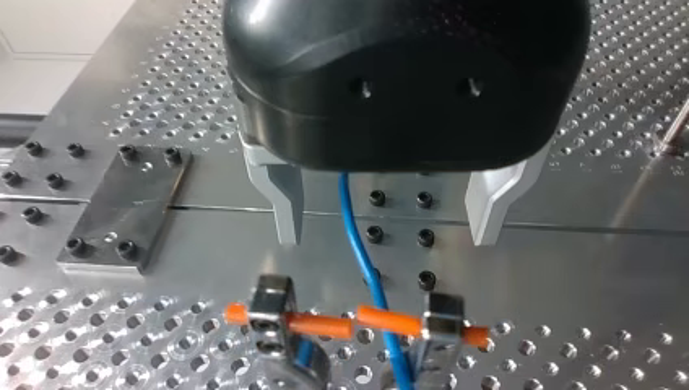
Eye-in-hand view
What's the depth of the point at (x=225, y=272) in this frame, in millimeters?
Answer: I'd say 280 mm.
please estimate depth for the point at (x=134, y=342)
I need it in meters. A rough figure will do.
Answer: Its depth is about 0.25 m.
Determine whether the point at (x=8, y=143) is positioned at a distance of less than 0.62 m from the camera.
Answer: Yes
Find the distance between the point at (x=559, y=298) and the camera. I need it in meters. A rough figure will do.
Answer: 0.27 m from the camera.
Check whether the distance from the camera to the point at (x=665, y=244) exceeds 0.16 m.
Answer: Yes
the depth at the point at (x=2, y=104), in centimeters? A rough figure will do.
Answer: It's 151 cm away.
